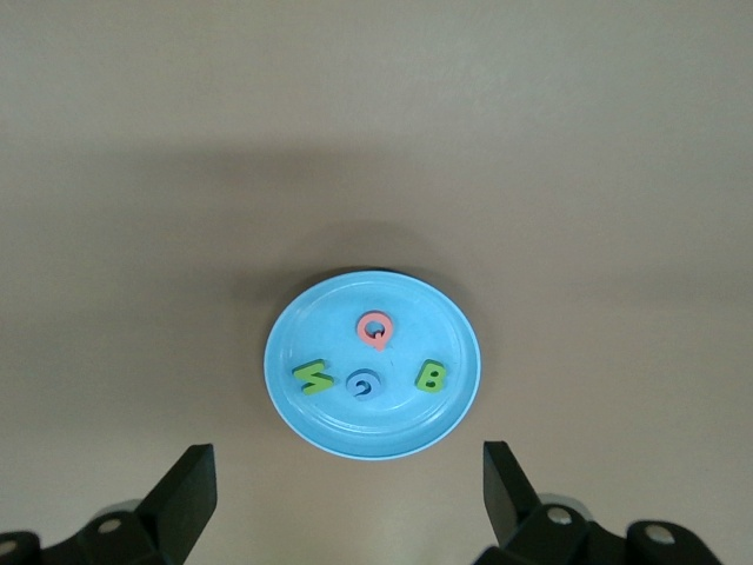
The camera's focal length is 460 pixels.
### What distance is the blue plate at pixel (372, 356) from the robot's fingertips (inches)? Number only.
10.7

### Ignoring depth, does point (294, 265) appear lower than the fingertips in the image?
no

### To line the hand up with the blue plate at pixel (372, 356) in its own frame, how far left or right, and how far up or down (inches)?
0.3 right; 1.6 down

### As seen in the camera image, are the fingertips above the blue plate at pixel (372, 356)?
no

